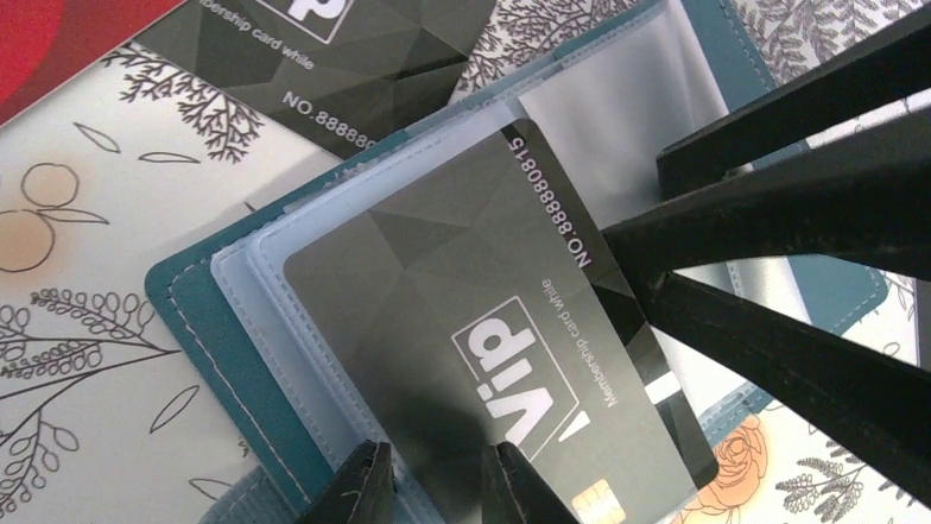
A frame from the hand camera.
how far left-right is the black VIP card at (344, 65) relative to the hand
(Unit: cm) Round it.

2 cm left

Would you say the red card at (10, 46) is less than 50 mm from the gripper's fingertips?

No

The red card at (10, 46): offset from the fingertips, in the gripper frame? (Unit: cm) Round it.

7 cm left, 7 cm up and 2 cm forward

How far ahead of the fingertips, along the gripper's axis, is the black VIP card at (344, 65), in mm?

Around 43 mm

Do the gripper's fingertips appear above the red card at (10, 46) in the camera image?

No

